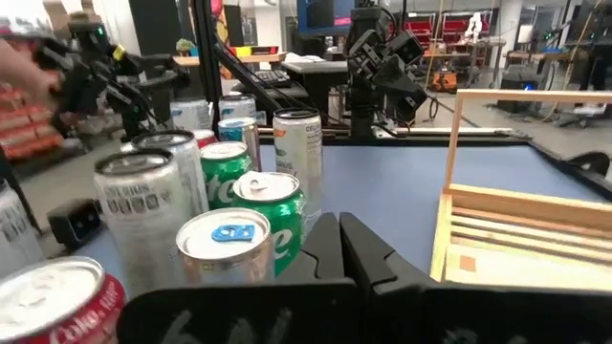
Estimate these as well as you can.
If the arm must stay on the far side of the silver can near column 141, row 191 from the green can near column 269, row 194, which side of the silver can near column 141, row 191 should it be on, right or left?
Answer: left
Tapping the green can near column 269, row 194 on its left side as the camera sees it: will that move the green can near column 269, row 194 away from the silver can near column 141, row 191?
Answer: yes
